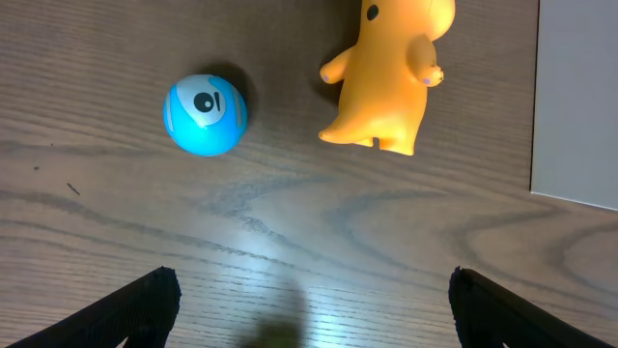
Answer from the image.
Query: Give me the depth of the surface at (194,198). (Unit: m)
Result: Approximately 0.268 meters.
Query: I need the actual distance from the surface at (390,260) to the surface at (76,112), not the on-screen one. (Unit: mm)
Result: About 295 millimeters apart.
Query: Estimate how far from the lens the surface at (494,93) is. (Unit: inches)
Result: About 10.7 inches.
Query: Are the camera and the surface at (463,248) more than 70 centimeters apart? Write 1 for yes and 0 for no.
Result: 0
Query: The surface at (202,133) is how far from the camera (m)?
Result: 0.209 meters, roughly.
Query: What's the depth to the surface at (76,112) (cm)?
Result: 25.6 centimeters from the camera.
